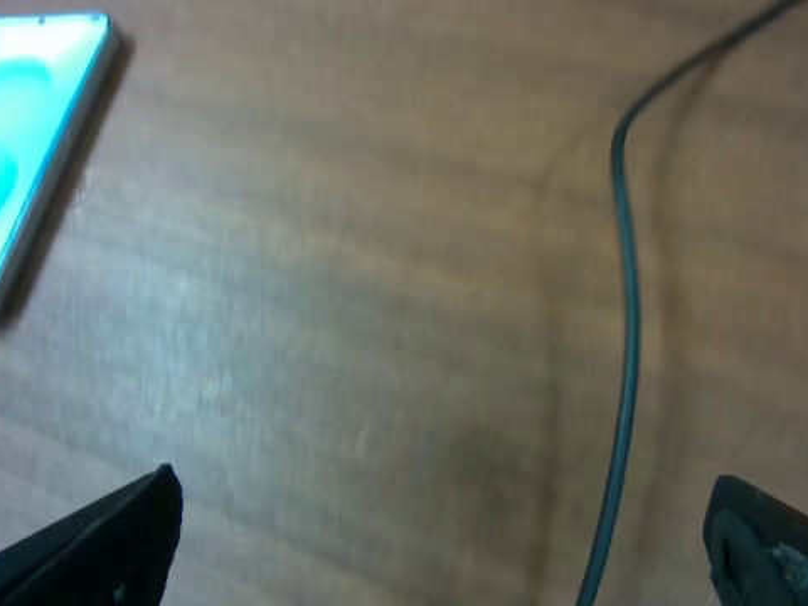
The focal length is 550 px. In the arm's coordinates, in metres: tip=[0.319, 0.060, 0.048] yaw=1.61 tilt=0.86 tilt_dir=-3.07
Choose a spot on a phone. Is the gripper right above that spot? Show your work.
Phone: pixel (2, 118)
Going straight down, the gripper lands at: (453, 521)
Error right in the picture ~ -0.180 m
Error up in the picture ~ 0.147 m
Picture right, in the arm's axes = (cos(yaw), sin(yaw)) = (cos(1.61), sin(1.61)) = (-0.039, 0.999)
Picture up, in the arm's axes = (-sin(yaw), cos(yaw)) = (-0.999, -0.039)
Move = error right * picture right + error up * picture up = -0.180 * (-0.039, 0.999) + 0.147 * (-0.999, -0.039) = (-0.140, -0.186) m
Target = tip + move = (0.319, 0.060) + (-0.140, -0.186) = (0.179, -0.126) m
Distance to move = sqrt((-0.140)**2 + (-0.186)**2) = 0.233 m
Lined up (within 0.02 m)? 0.233 >= 0.02, so no
